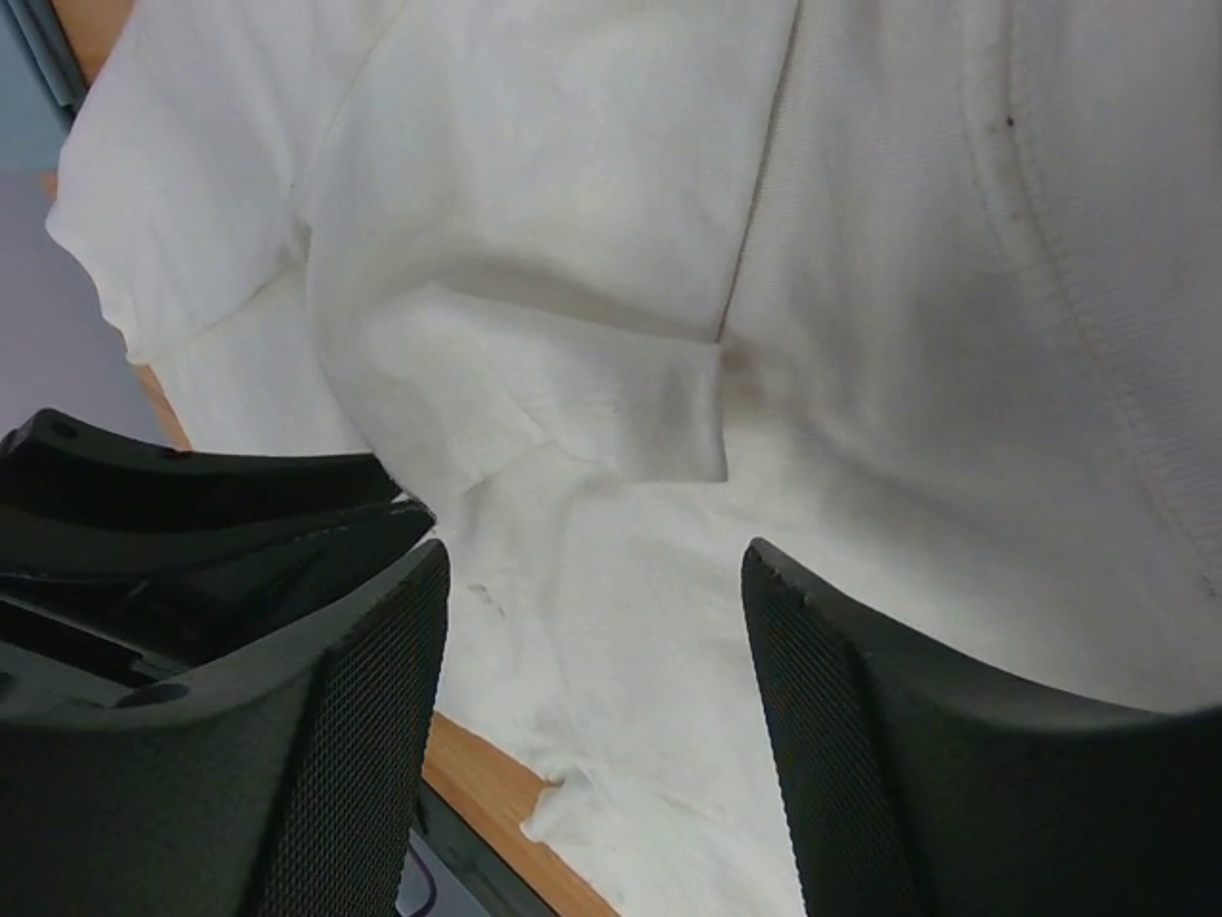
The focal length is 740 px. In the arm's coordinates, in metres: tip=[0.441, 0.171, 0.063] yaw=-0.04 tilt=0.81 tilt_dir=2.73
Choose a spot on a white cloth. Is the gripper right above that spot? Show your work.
White cloth: pixel (659, 285)
Going straight down, the gripper lands at: (722, 471)
Offset right in the image: about -0.020 m
Offset up in the image: about 0.040 m
Image right, in the arm's axes = (cos(yaw), sin(yaw)) = (cos(-0.04), sin(-0.04)) = (0.999, -0.040)
Image up, in the arm's axes = (-sin(yaw), cos(yaw)) = (0.040, 0.999)
Move = offset right * image right + offset up * image up = -0.020 * (0.999, -0.040) + 0.040 * (0.040, 0.999) = (-0.018, 0.041) m
Target = tip + move = (0.441, 0.171) + (-0.018, 0.041) = (0.423, 0.212) m
Length of the move = sqrt((-0.018)^2 + 0.041^2) = 0.045 m
Lined up (within 0.02 m)? 0.045 >= 0.02, so no
